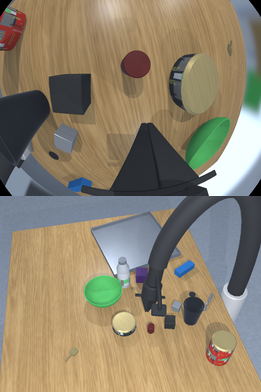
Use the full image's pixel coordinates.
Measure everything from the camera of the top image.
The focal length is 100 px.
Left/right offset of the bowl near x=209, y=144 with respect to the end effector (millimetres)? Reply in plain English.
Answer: Seen from the wrist camera, the bowl near x=209, y=144 is offset from the fingertips by 200 mm right.
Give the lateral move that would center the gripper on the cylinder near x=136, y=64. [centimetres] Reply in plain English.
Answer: To be in line with the cylinder near x=136, y=64, the fingertips should slide 1.3 cm left.
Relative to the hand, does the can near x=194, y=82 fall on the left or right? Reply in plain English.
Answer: Relative to the gripper, the can near x=194, y=82 is on the right.
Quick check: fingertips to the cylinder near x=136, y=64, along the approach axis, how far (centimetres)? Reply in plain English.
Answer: Looking down the gripper's axis, the fingertips are behind the cylinder near x=136, y=64 by 0.6 cm.
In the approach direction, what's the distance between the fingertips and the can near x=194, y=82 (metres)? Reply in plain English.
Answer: The along-axis distance from the fingertips to the can near x=194, y=82 works out to 0.011 m.
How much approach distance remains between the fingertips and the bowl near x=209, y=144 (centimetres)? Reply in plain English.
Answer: Along where the gripper points, the separation between its tips and the bowl near x=209, y=144 is 1.7 cm.
